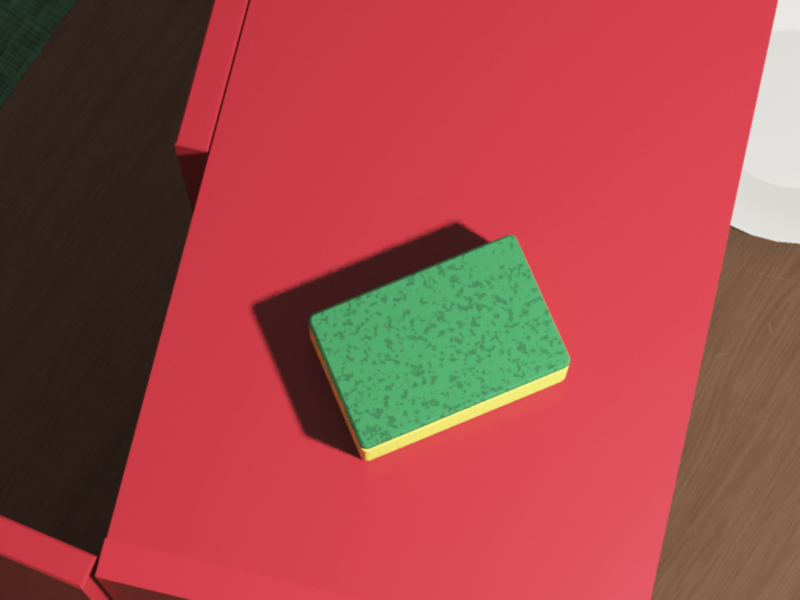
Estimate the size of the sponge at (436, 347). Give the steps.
True size ≈ 8.8 cm
Endpoints: (333, 390), (544, 303)
Size in the image = sqrt((544 - 333)^2 + (390 - 303)^2) = 228 px
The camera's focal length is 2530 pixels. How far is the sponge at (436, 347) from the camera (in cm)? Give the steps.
Depth = focal length * true size / size in the image = 2530 * 8.8 / 228 = 97.6 cm
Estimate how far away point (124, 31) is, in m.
1.712
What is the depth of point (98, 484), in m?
1.637
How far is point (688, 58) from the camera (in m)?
1.035
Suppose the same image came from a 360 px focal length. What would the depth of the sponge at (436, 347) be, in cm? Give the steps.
Depth = focal length * true size / size in the image = 360 * 8.8 / 228 = 13.9 cm
